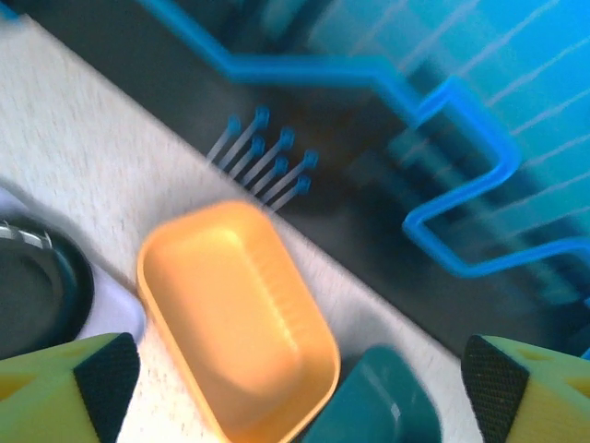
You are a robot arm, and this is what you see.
* **end effector lateral offset to the yellow-orange bin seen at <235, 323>:** Left: 8 cm.
* **forward fingertip travel left to the yellow-orange bin:** 25 cm.
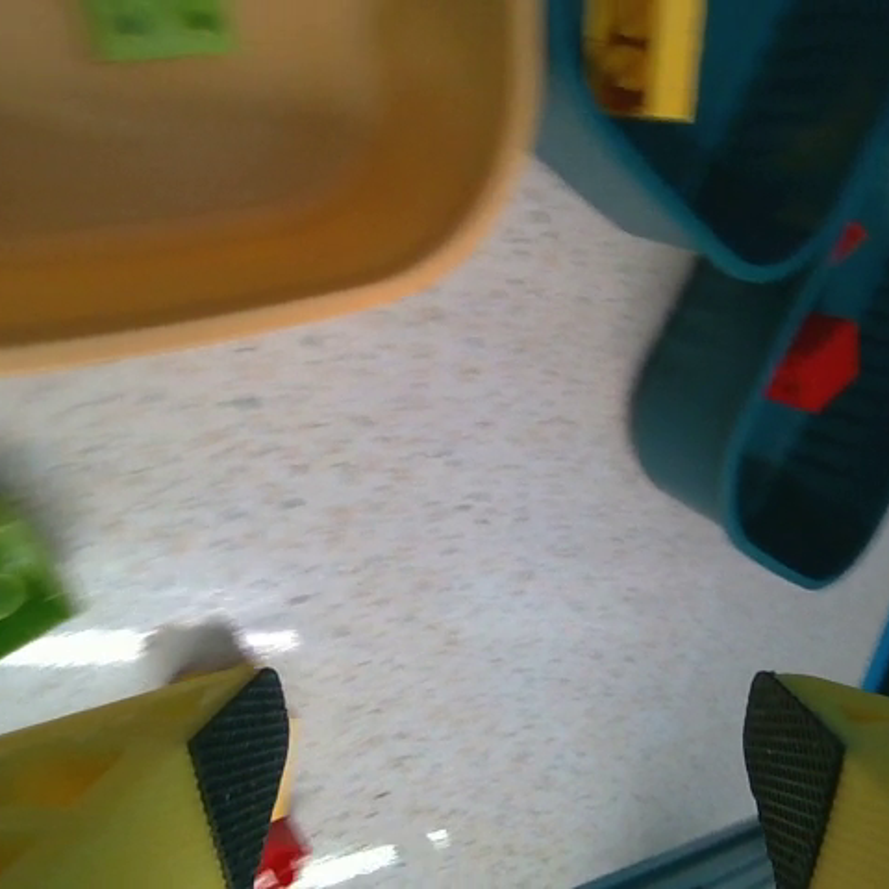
* **end effector lateral offset to the yellow-orange container seen at <191, 241>:** Left: 9 cm.
* **forward fingertip travel left to the yellow-orange container seen at <191, 241>:** 13 cm.
